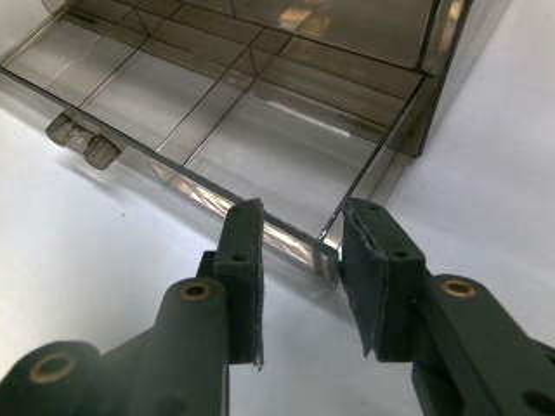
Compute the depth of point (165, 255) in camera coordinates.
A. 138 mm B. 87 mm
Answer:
A.
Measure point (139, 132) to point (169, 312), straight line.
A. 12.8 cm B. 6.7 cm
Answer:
A.
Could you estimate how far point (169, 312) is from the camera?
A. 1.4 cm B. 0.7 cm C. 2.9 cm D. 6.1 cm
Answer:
D.
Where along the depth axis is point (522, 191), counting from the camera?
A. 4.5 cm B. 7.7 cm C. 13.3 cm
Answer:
C.
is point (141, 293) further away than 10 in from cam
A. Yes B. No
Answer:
B.
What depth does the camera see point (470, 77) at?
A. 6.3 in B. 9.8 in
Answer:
A.
